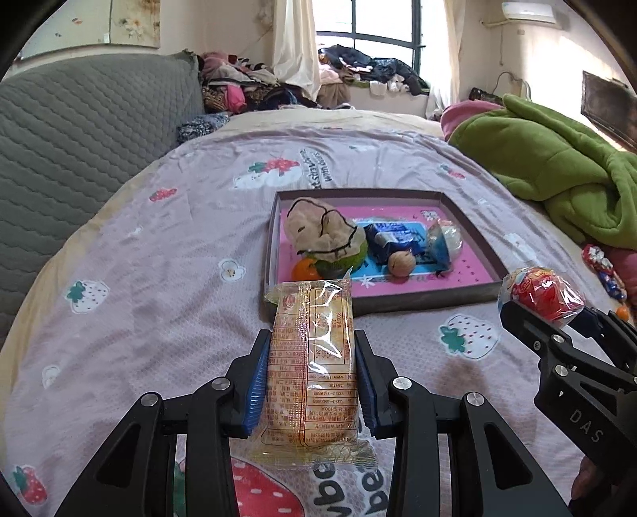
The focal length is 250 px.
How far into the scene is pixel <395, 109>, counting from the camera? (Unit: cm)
Maybe 237.9 cm.
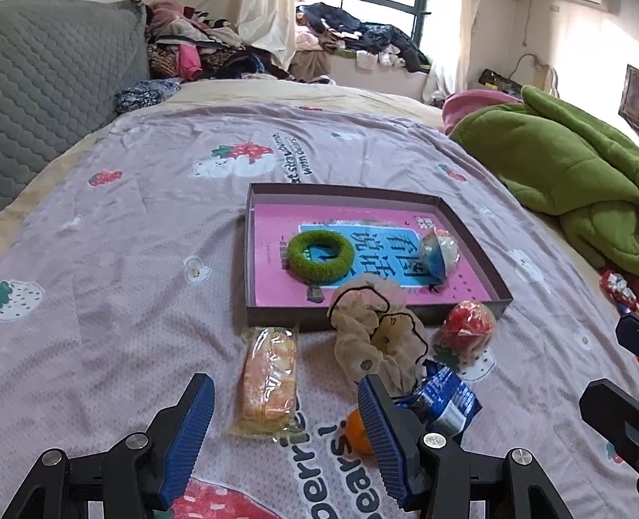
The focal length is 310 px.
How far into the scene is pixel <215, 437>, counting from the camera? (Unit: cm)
Maybe 18.4 cm.
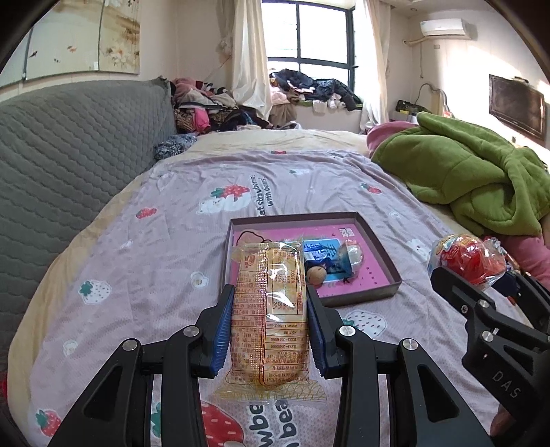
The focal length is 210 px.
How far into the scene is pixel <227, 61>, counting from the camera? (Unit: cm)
Maybe 186.3 cm.
